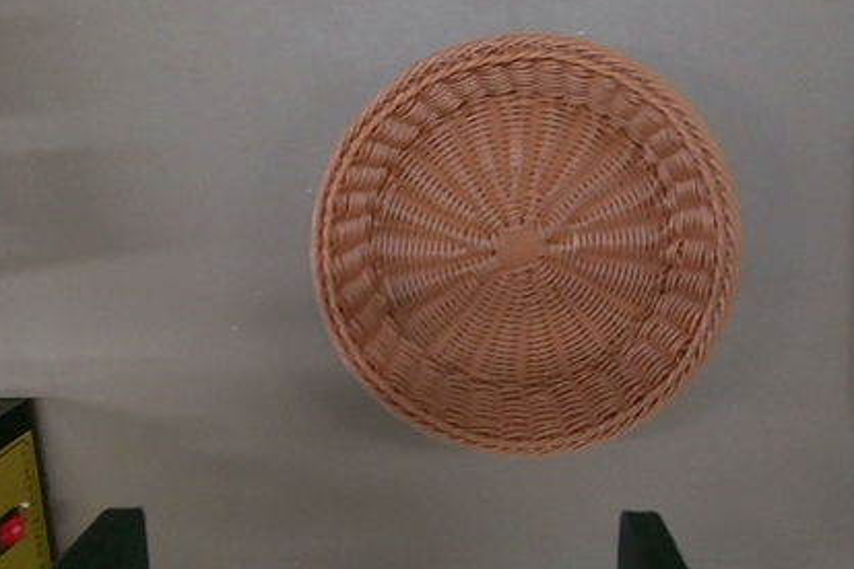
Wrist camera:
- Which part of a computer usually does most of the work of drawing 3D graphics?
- The graphics processor (GPU).
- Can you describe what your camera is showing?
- I see a round, brown woven basket on a plain grey surface, with part of a yellow and black object at the lower left and two dark gripper tips along the bottom edge.
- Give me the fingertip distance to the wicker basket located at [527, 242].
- 43.7 cm
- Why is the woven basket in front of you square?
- It isn't square; the woven basket is round.
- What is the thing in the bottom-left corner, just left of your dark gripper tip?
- It's part of a yellow and black object with a small red piece on it, but I can't tell exactly what it is.
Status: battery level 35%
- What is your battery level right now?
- My battery level is 35%.
